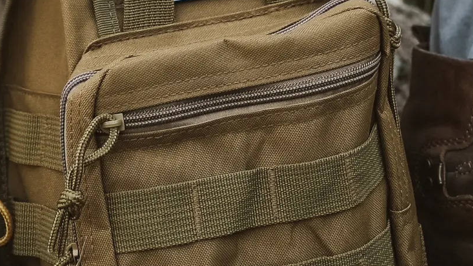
narrower than 4 cm, the webbing loop at 243,200? Write 1 for yes and 0 for no. 1
The webbing loop at 243,200 — real length? Reply in plain English. It's about 12.5 cm long.
what is distance of the webbing loop at 243,200 to the camera
Reply in plain English. The webbing loop at 243,200 sits about 59.3 cm away.
Please tell me the depth of the zipper pull cord at 68,229 as seen from the camera. Reply in plain English. Its depth is about 59.8 cm.
